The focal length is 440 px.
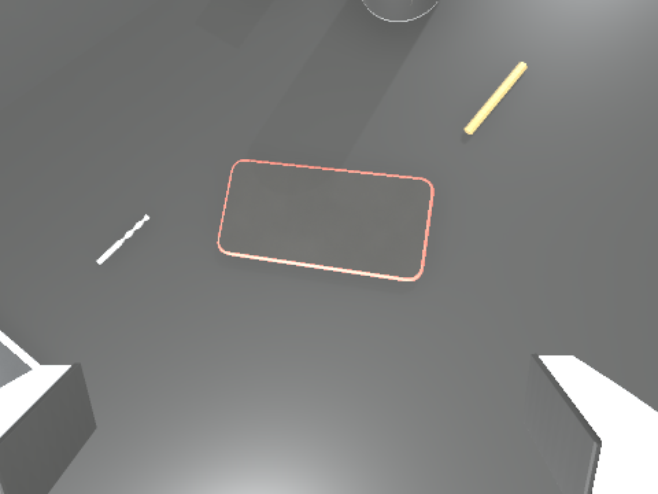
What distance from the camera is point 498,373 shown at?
0.962 ft

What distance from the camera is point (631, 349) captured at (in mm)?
280

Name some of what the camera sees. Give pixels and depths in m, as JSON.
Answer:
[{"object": "phone", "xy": [328, 218], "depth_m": 0.323}]

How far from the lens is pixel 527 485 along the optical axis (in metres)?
0.280

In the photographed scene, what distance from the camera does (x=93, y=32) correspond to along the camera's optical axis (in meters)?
0.680

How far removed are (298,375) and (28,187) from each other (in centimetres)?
28.4

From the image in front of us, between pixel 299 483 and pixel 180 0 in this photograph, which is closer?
pixel 299 483

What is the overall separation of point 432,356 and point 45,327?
30.6 cm

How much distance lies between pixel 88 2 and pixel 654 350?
30.53 inches

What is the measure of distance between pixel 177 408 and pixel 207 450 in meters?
0.038

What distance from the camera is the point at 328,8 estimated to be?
1.172 feet

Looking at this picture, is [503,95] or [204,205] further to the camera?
[204,205]

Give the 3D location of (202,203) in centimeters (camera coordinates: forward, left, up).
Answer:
(35.3, 10.0, 3.4)

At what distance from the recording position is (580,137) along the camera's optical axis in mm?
305

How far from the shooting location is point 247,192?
338mm

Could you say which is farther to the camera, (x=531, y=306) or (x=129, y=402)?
(x=129, y=402)

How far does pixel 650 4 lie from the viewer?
30.9cm

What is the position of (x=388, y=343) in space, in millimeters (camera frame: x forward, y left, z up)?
(310, -42, -68)
